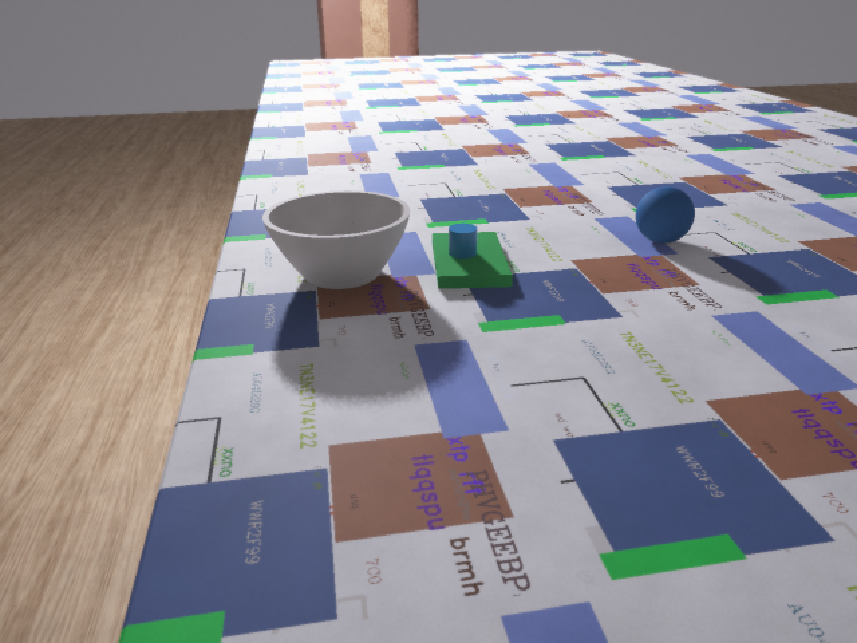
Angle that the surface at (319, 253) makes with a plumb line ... 23°
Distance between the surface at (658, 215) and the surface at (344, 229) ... 21.5 cm
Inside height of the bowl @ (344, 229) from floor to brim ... 3.7 cm
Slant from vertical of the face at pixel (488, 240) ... 90°
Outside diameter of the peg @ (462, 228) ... 1.9 cm
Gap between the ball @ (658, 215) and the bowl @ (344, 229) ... 16.6 cm
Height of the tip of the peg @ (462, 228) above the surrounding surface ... 1.7 cm
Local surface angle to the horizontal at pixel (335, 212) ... 66°
